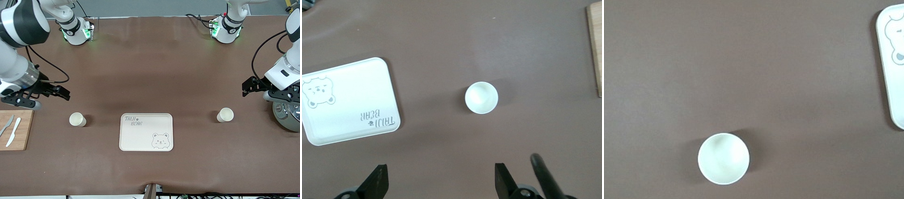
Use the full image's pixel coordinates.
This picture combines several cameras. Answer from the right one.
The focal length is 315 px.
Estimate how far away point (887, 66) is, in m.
0.551
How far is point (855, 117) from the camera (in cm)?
55.5
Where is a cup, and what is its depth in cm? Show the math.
Position in the image: (723, 157)
Edge pixels: (698, 159), (749, 159)
Span in the image = 749 - 698 = 51 px
Real span ≈ 8.3 cm
Depth = focal length * real span / span in the image = 315 * 8.3 / 51 = 51.3 cm
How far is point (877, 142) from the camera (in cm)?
55.8
